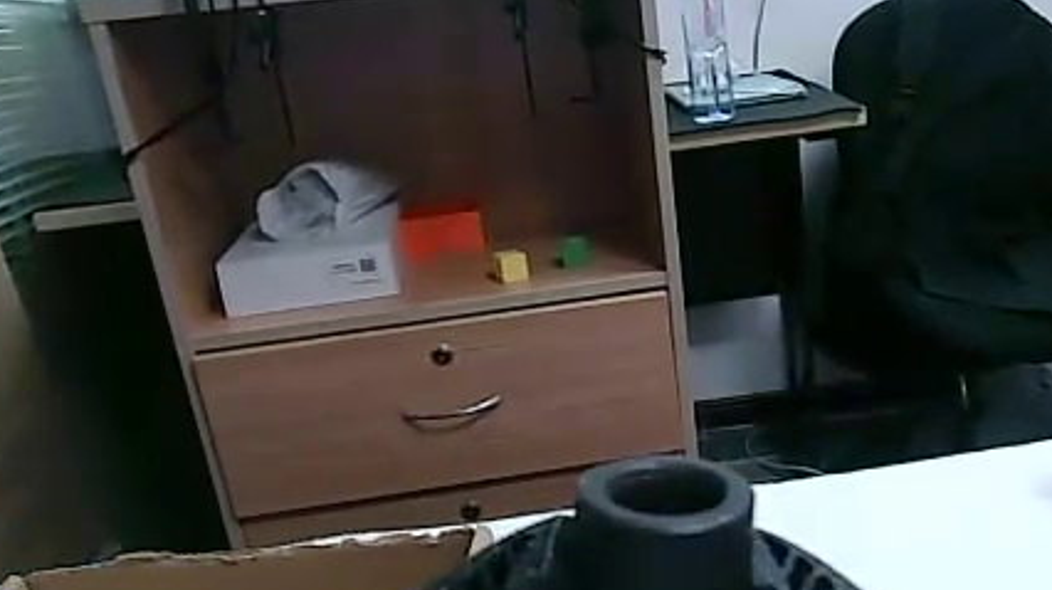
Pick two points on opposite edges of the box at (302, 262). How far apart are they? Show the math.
Real size ≈ 15.3 cm
Endpoints: (219, 276), (394, 248)
Size in pixels = √((394 - 219)² + (276 - 248)²) = 177 px
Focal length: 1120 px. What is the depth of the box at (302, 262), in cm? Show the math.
Distance from the camera = focal length · real size / size in pixels = 1120 · 15.3 / 177 = 96.8 cm
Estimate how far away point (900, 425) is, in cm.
154.9
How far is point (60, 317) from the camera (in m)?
1.156
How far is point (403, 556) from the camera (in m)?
0.330
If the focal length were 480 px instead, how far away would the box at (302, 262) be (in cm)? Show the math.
Distance from the camera = focal length · real size / size in pixels = 480 · 15.3 / 177 = 41.5 cm
